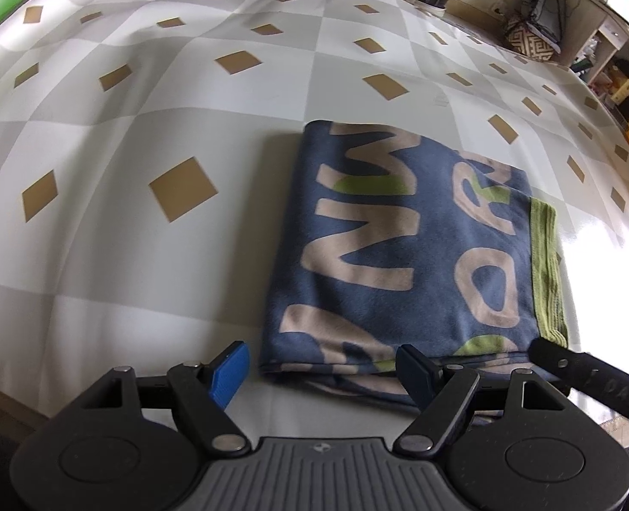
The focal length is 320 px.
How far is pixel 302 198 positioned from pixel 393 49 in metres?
0.426

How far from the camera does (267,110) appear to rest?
0.274 metres

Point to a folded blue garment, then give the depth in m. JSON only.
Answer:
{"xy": [400, 259], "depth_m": 0.195}

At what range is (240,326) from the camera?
7.37 inches

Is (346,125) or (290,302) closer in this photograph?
(290,302)

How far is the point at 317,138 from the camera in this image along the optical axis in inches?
9.39

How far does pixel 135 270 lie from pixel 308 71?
10.71 inches

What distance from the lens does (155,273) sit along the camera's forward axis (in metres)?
0.190

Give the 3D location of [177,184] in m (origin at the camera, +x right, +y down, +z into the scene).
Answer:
(-0.103, -0.054, 0.222)

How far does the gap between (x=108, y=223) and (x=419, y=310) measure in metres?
0.226

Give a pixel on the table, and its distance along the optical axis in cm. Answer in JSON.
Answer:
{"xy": [105, 157], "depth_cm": 23.5}

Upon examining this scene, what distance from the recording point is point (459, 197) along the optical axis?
0.741 feet

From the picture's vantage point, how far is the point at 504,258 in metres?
0.212

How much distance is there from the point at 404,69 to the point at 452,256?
0.371 metres

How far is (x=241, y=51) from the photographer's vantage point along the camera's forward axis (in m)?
0.318

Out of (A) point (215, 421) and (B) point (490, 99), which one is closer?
(A) point (215, 421)

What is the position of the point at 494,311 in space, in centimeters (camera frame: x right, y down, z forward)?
(12.7, 3.8, 19.8)

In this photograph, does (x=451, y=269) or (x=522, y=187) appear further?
(x=522, y=187)

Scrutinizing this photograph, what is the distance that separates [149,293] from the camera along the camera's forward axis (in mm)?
184
